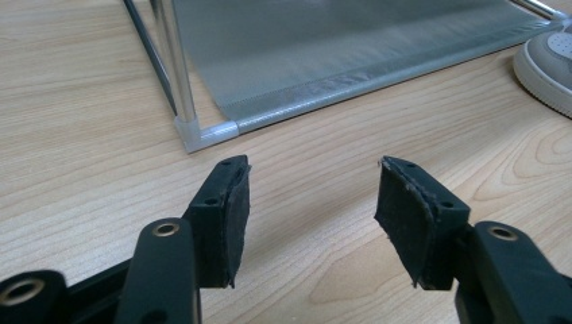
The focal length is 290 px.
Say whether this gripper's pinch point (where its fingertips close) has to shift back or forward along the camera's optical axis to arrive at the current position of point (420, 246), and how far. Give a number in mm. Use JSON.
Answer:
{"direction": "back", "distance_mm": 37}

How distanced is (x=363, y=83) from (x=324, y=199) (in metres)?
0.11

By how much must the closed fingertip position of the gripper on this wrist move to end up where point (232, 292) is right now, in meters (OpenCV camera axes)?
(-0.035, 0.055, 0.027)

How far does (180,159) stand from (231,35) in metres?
0.14

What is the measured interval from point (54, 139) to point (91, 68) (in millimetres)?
73

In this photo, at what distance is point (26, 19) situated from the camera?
0.26 meters

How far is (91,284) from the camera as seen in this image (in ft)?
0.20

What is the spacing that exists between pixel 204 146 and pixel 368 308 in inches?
5.18

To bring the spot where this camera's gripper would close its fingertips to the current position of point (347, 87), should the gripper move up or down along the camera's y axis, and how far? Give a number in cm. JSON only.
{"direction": "up", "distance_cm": 6.8}

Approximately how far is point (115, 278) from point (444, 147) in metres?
0.22

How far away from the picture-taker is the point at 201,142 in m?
0.18

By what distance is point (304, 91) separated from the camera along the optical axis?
0.756 ft

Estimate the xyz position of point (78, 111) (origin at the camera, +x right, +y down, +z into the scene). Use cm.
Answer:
(-14.2, -3.5, 19.9)

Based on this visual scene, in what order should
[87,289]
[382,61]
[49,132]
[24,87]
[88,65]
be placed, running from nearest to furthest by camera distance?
[87,289] < [49,132] < [24,87] < [88,65] < [382,61]

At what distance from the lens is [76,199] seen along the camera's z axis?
160mm

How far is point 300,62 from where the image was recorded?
256mm

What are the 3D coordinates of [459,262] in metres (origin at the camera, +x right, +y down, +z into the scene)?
(0.042, 0.024, 0.071)

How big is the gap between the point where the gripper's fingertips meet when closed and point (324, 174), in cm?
7.7

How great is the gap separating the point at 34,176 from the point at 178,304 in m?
0.17

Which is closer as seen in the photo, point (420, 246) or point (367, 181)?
point (420, 246)

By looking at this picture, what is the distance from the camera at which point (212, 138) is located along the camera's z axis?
18.7cm

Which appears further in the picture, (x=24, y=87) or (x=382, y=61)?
(x=382, y=61)

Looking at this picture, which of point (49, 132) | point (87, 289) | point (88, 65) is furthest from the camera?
point (88, 65)

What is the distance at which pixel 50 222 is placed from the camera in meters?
0.15

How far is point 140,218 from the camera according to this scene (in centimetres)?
15.8

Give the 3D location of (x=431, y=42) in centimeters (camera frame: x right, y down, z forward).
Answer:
(15.3, -12.7, 30.7)
